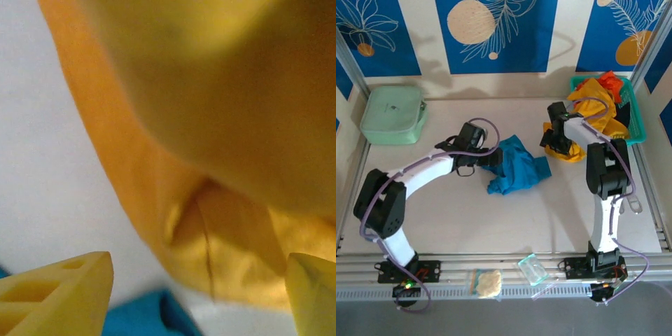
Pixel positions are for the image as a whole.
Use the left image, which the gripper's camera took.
**In 3D, how far are the fingertips from the yellow-orange t-shirt at (253, 140)? Report lengths in mm.**
50 millimeters.

